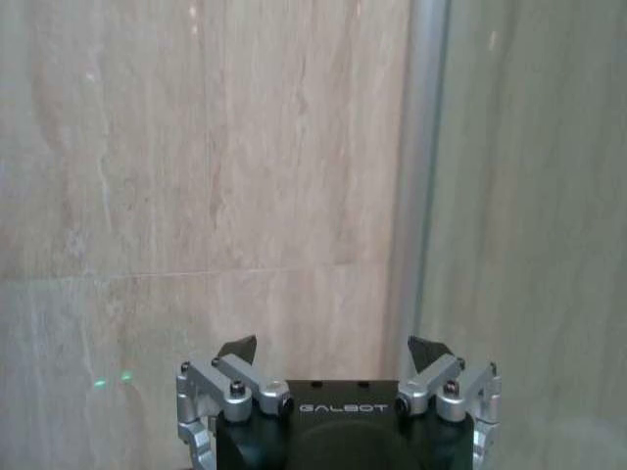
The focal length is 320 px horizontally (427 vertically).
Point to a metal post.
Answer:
(423, 176)

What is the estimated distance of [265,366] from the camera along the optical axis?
0.488 meters
